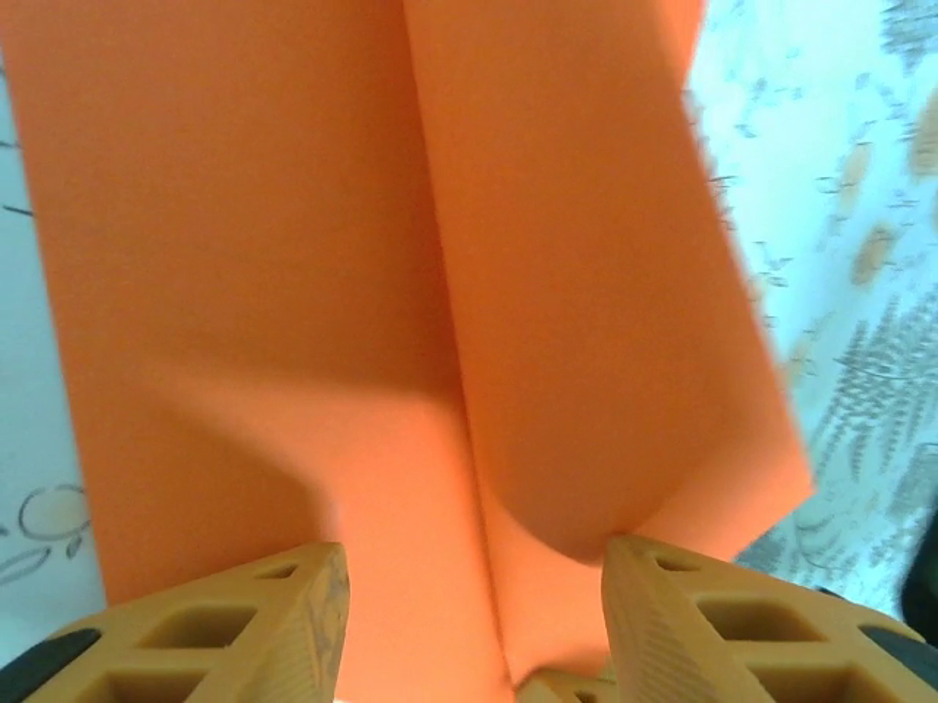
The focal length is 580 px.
Can you confirm the jaws are lined up with the creased orange sheet @ (396, 289) to within 2 centimeters? Return a boolean.
false
How far away from the viewer does the creased orange sheet @ (396, 289) sit? Tell me briefly.
About 8.8 centimeters from the camera.
